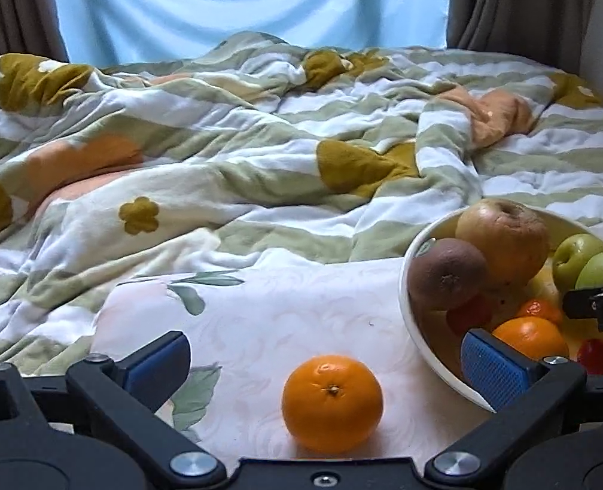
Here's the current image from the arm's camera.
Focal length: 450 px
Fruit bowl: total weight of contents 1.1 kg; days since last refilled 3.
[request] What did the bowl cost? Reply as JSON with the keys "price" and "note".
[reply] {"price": null, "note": "The photo doesn't show what the bowl cost."}
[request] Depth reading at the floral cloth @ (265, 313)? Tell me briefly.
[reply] 330 mm from the camera.
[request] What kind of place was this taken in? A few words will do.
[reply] A bedroom, by a bed
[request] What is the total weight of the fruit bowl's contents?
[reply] The contents of the fruit bowl weigh 1.1 kg in total.
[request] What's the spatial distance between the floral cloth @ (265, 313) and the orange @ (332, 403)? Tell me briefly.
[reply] My estimate is 116 mm.
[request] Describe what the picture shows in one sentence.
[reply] A gripper's two fingers reach toward an orange fruit on a pale leaf-patterned surface, with a bowl of fruit to the right and a rumpled striped and flowered blanket on a bed behind.
